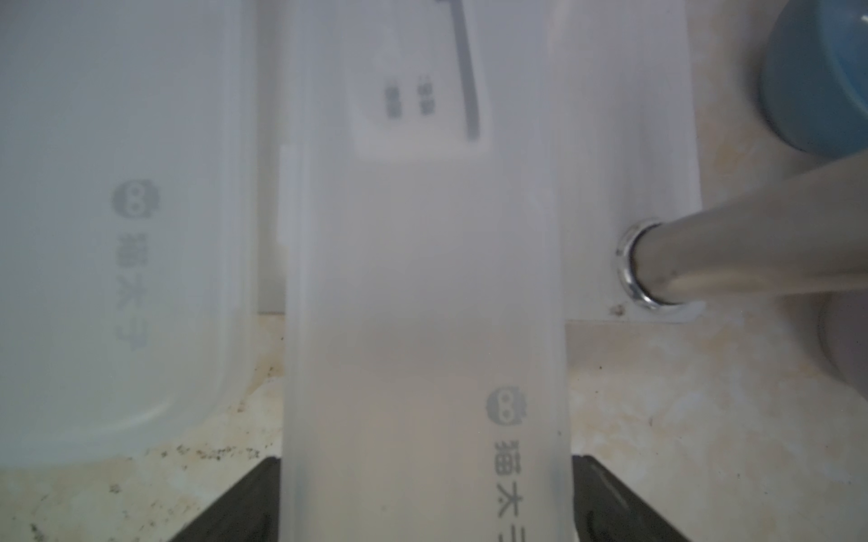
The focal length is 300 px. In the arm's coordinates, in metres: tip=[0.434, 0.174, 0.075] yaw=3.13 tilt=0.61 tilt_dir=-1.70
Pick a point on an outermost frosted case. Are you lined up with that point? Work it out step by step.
Outermost frosted case: at (128, 80)
Going straight down, the gripper lands at: (420, 411)
Offset right in the image ≈ -0.094 m
Offset up in the image ≈ 0.107 m
Image right, in the arm's axes = (cos(yaw), sin(yaw)) = (cos(3.13), sin(3.13)) = (-1.000, 0.012)
Image up, in the arm's axes = (-sin(yaw), cos(yaw)) = (-0.012, -1.000)
Move = offset right × image right + offset up × image up = -0.094 × (-1.000, 0.012) + 0.107 × (-0.012, -1.000) = (0.093, -0.108) m
New position = tip + move = (0.434, 0.174) + (0.093, -0.108) = (0.527, 0.066) m
Distance to move = √(0.093² + (-0.108)²) = 0.143 m
Lined up (within 0.02 m)? 0.143 ≥ 0.02, so no
